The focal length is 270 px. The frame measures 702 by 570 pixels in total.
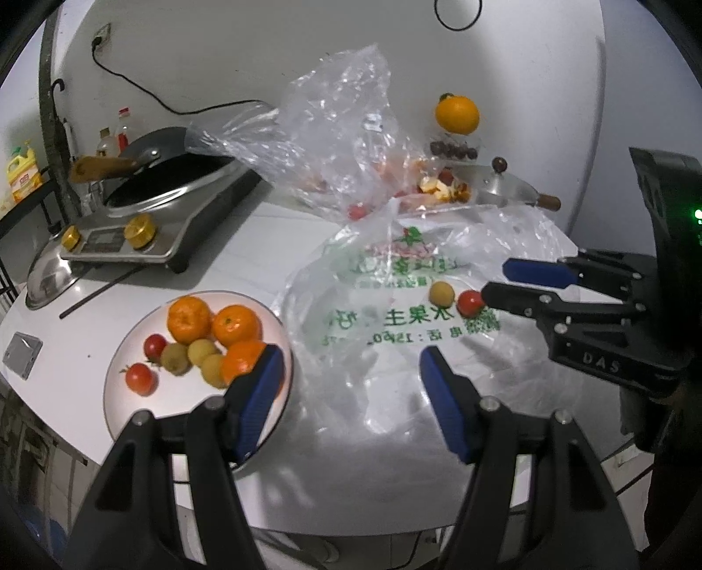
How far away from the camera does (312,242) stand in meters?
0.36

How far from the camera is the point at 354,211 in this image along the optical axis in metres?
0.38

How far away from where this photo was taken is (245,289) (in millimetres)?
288

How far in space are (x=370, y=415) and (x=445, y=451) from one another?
0.06 metres

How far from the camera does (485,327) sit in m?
0.24

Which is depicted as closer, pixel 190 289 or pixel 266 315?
pixel 266 315

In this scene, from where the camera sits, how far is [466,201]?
0.41m

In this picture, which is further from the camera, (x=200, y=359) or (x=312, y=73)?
(x=312, y=73)

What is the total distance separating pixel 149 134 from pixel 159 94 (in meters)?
0.27

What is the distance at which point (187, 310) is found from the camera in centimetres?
19.7

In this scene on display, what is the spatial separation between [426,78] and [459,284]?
53.4 cm

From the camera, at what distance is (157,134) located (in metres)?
0.37

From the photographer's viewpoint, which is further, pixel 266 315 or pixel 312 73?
pixel 312 73

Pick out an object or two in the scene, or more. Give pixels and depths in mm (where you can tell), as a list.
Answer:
- small yellow fruit [441, 293]: 257 mm
- crumpled clear bag [334, 132]
- printed plastic bag [373, 316]: 256 mm
- pale plate [132, 404]: 157 mm
- white worktop [79, 351]
- red tomato [470, 303]: 241 mm

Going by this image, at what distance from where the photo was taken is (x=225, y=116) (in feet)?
1.34

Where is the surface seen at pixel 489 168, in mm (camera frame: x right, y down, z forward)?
(252, -207, 405)

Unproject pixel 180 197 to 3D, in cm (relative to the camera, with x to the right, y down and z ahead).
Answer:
(-24.0, -12.2, 31.3)

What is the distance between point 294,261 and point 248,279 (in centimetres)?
6.2
